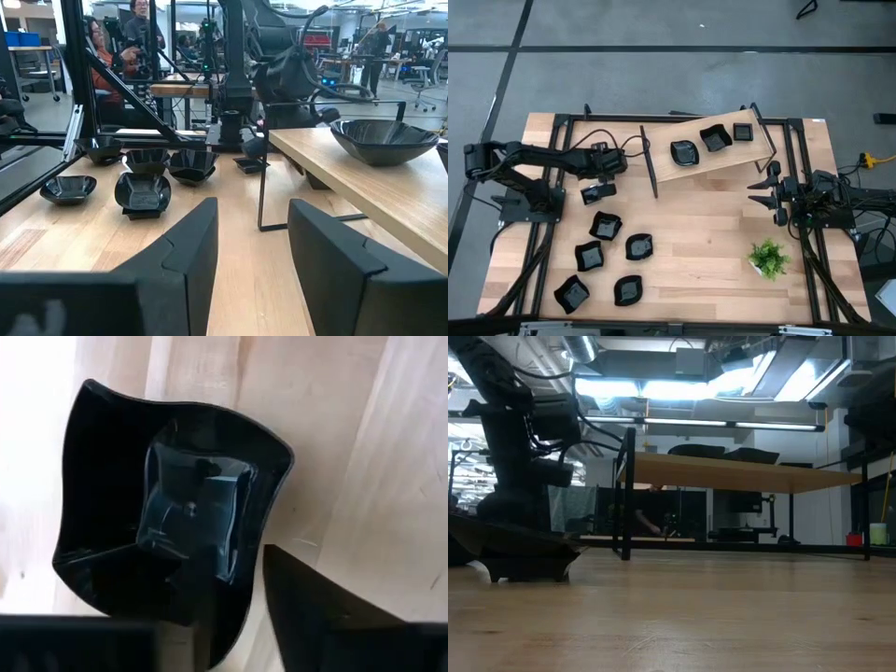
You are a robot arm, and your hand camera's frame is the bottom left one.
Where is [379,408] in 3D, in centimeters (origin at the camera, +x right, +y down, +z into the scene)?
(5.3, -3.3, 10.4)

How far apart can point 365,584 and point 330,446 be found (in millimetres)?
52

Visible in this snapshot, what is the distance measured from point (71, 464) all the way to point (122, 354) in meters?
0.064

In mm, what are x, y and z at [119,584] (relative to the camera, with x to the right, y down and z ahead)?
(-44, 33, 123)

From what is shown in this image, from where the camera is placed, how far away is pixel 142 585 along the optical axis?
0.123 m

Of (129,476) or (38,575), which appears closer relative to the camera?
(129,476)

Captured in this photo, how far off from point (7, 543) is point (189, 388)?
0.540 feet

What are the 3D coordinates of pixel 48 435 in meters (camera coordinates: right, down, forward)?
(-0.101, -0.039, 0.169)

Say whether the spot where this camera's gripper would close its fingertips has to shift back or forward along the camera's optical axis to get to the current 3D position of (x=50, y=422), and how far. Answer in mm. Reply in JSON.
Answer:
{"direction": "forward", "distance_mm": 58}

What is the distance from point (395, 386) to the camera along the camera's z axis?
0.335 feet

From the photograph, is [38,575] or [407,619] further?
[38,575]

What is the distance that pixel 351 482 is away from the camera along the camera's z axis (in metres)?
0.111

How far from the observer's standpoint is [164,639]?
0.035 metres

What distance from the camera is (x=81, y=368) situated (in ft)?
0.505

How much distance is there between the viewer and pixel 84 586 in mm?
120

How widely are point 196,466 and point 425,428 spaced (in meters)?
0.078

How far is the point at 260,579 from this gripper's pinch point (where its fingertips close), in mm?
26

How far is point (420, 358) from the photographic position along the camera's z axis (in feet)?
0.323

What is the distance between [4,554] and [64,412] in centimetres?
11.1

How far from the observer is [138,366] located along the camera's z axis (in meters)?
0.140

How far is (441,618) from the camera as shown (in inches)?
4.12

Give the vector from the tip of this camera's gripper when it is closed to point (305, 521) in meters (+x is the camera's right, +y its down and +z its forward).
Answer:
(0.026, -0.013, 0.009)

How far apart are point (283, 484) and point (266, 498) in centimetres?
1.2

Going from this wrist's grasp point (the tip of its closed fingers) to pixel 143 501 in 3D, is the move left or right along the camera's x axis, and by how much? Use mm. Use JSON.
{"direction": "left", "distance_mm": 40}

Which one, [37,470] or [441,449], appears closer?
[441,449]
